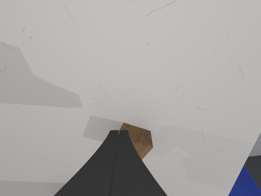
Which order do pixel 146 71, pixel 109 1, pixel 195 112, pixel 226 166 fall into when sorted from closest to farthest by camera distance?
pixel 109 1 < pixel 146 71 < pixel 195 112 < pixel 226 166

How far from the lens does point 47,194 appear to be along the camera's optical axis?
224 millimetres

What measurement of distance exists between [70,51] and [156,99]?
72mm

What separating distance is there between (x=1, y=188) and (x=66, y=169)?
11.9cm

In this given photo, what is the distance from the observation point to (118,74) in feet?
0.34

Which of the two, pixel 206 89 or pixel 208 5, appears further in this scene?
pixel 206 89

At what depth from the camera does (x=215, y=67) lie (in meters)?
0.10

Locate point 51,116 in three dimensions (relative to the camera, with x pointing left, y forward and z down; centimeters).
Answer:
(7.0, 12.8, 1.6)

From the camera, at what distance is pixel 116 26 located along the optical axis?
0.281 ft

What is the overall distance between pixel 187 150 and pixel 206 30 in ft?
0.41

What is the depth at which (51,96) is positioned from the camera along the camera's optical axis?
0.12 metres

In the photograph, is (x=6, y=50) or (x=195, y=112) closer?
(x=6, y=50)

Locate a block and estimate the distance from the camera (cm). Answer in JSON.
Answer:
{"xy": [139, 139], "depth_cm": 12.6}

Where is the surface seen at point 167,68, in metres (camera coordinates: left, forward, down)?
(-0.026, 0.102, -0.021)

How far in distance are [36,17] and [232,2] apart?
0.358 ft

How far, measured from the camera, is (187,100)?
0.391ft

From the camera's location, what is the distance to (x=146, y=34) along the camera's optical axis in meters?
0.09

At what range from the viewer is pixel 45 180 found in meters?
0.20
